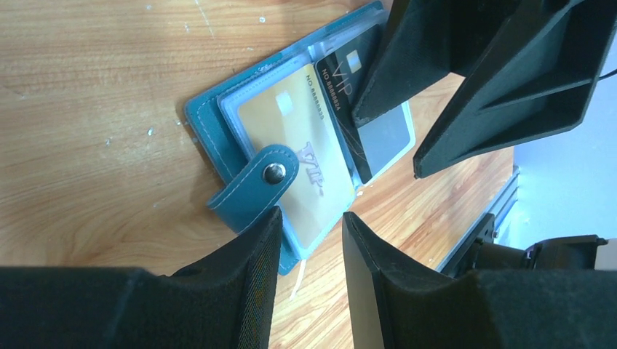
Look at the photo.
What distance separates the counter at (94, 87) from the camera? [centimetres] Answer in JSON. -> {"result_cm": 10.5}
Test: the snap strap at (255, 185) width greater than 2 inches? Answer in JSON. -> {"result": false}
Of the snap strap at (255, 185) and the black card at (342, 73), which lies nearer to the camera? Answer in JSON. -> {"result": "snap strap"}
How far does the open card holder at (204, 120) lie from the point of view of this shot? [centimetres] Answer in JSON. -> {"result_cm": 12.8}
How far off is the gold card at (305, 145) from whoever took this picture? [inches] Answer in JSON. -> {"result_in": 6.5}
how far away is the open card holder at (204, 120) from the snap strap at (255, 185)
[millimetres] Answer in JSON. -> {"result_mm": 34}
